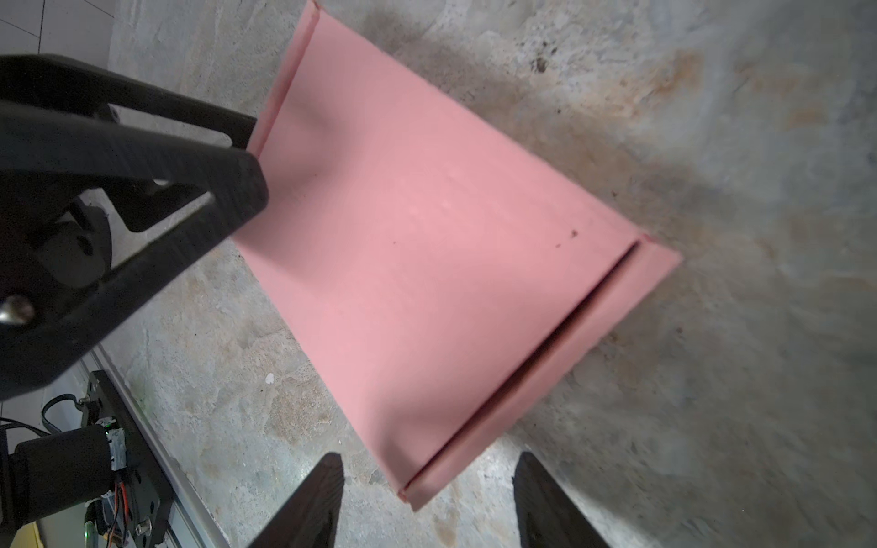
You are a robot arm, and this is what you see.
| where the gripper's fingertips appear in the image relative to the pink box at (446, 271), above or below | Below |
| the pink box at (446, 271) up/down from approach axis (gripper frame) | Up by 5.1 centimeters |
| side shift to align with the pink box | Right by 0.9 centimeters |
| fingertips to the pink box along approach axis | 2.6 centimeters |
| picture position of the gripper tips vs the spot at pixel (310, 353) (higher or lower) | Lower |
